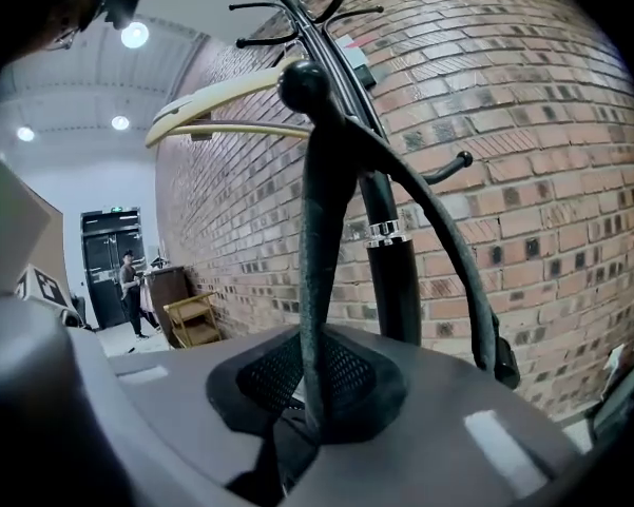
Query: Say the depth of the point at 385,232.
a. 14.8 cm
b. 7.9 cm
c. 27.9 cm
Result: a
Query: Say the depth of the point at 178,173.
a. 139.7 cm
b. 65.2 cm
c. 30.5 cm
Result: a
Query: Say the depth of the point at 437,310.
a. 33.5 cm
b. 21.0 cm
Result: a
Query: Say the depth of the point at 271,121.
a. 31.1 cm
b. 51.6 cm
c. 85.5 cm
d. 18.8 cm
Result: b
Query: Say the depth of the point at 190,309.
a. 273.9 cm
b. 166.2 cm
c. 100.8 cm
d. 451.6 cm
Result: c
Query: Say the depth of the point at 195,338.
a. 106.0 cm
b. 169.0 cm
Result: a
